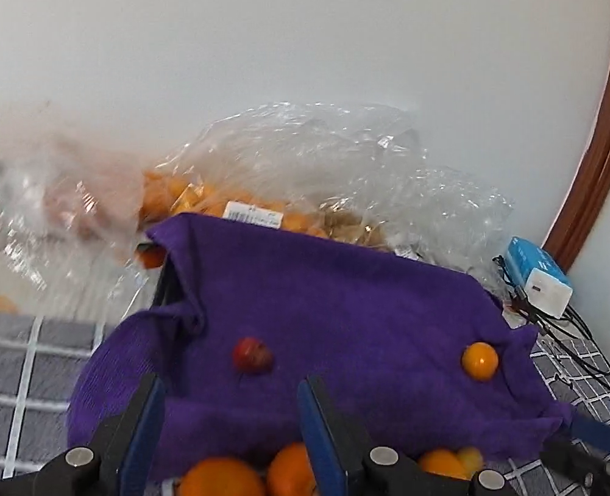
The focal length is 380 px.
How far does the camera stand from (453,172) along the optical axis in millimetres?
463

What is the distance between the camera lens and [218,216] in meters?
0.332

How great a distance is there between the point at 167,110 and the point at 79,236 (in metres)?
0.207

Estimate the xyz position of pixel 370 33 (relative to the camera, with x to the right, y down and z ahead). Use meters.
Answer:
(0.091, -0.261, 0.403)

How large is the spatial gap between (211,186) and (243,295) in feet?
0.452

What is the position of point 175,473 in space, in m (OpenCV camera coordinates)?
(-0.061, 0.111, 0.153)

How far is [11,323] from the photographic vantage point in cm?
18.2

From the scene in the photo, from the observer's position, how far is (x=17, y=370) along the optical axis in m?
0.162

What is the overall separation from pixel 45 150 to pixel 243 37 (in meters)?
0.243

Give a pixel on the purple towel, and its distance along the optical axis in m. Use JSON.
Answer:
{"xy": [359, 305], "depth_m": 0.341}

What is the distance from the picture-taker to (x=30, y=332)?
18.5 cm

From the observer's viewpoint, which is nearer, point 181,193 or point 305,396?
point 305,396

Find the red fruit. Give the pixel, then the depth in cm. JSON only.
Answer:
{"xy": [253, 354], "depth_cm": 22.3}

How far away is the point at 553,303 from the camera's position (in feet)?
1.608

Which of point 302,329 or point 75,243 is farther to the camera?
point 302,329

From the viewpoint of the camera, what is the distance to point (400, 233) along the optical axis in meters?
0.420

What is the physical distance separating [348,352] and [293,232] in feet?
0.427

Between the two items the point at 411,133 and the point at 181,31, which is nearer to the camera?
the point at 181,31

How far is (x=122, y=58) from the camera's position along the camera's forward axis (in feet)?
1.124
